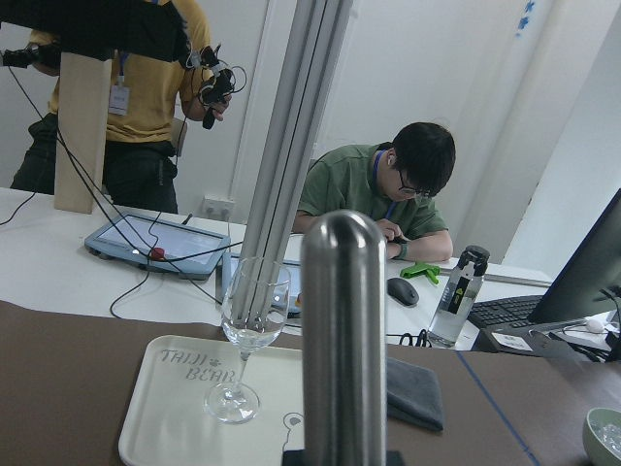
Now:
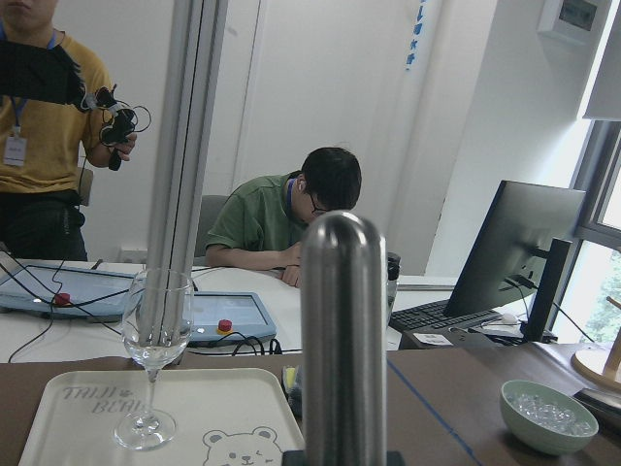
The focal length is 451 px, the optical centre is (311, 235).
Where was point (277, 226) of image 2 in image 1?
[360, 199]
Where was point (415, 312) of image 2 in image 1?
[494, 306]
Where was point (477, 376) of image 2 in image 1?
[559, 392]
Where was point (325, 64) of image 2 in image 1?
[427, 25]
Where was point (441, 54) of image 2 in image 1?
[559, 22]
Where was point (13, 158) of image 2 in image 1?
[116, 107]
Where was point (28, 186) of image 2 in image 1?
[129, 136]
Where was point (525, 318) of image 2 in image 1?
[614, 329]
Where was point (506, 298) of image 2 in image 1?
[599, 308]
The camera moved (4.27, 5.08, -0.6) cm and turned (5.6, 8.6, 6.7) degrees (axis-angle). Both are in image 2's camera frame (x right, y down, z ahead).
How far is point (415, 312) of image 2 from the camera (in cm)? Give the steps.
Same point in image 1: (494, 306)
Lens distortion: small
Without the rotation = (494, 306) rotated by (-5.6, -8.6, -6.7) degrees = (431, 330)
Disparity in y = 330 - 312 = 18 px
Pixels from centre = 330 - 235 = 95 px
Depth = (focal length * move down - pixels from centre * move ahead) / disparity = (451 * 5.08 - 95 * (-0.6)) / 18 = (2291.08 - (-57)) / 18 = 2348.08 / 18 = 130.4 cm
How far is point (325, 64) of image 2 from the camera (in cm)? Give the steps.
Same point in image 1: (427, 25)
Lens distortion: small
Without the rotation = (427, 25) rotated by (-5.6, -8.6, -6.7) degrees = (333, 73)
Disparity in y = 73 - 64 = 9 px, too small to triangulate
Depth: about 252.1 cm
